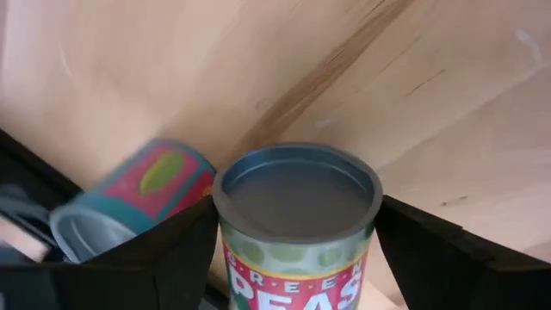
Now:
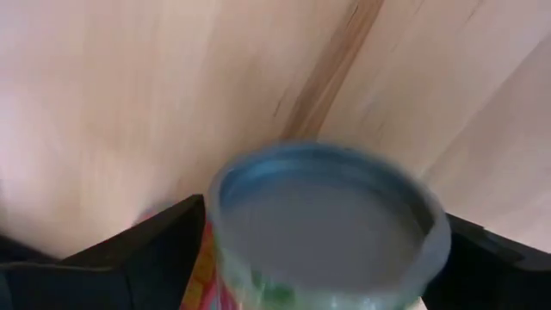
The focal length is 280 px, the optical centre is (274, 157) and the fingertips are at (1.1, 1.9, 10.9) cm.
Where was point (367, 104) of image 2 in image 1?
[324, 125]
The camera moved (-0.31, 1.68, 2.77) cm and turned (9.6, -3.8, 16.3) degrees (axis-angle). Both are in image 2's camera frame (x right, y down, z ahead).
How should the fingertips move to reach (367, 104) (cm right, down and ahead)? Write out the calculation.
In image 1: (324, 125)
Lens distortion: small
Corrected for the turn = (324, 125) rotated by (-9.6, 3.8, -16.3) degrees = (338, 156)
Parallax in y = 156 - 104 = 52 px
Pixels from centre = 156 - 157 = -1 px
Depth = (focal length * move down - pixels from centre * move ahead) / parallax = (280 * 1.68 - (-1) * 2.77) / 52 = (470.4 - (-2.77)) / 52 = 473.17 / 52 = 9.1 cm
Right of the camera = (x - centre x) * depth / focal length = (367 - 274) * 9.1 / 280 = 3.0 cm
Down from the camera = (y - centre y) * depth / focal length = (104 - 157) * 9.1 / 280 = -1.7 cm
From the fingertips = (right, down, depth) - fingertips = (3.0, -1.7, 9.1) - (1.1, 1.9, 10.9) = (1.9, -3.6, -1.8) cm
Between the fingers? no
